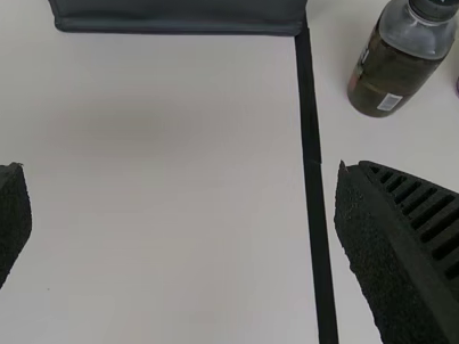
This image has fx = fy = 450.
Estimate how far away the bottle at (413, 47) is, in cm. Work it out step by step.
Physical size ≈ 6.4 cm
Endpoints: (375, 28), (441, 61)
Apparent size = √((441 − 375)² + (61 − 28)²) = 74 px
Depth = focal length × physical size ÷ apparent size = 450 × 6.4 ÷ 74 = 38.9 cm
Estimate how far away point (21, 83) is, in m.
0.509
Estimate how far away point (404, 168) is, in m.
0.475
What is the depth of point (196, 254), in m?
0.430
